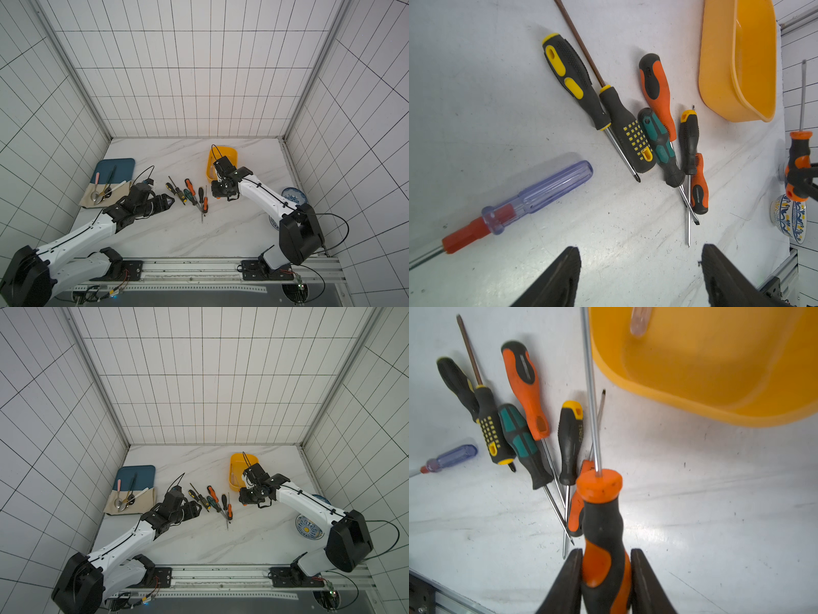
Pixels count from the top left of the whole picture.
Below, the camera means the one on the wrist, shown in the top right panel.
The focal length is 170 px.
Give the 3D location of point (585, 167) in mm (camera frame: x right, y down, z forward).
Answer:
(-24, 12, 161)

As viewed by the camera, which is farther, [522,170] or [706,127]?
[706,127]

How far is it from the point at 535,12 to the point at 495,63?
5.7 centimetres

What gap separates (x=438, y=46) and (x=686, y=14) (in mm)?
313

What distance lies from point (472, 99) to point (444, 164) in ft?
0.149

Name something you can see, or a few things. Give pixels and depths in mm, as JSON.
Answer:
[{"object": "small orange screwdriver", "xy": [698, 186], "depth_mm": 233}]

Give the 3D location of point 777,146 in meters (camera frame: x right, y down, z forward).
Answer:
(0.496, -0.019, 0.464)

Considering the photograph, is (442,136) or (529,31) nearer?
(442,136)

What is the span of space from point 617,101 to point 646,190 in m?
0.107

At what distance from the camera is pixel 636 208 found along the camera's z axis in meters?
0.204

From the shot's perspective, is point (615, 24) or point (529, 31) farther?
point (615, 24)

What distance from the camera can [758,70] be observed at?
1.079 feet

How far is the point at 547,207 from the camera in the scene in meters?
0.159

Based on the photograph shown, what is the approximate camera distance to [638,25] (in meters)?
0.219

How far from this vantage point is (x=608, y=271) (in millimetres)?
183

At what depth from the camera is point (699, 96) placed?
278mm

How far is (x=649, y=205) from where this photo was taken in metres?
0.214

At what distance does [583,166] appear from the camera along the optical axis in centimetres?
16.1
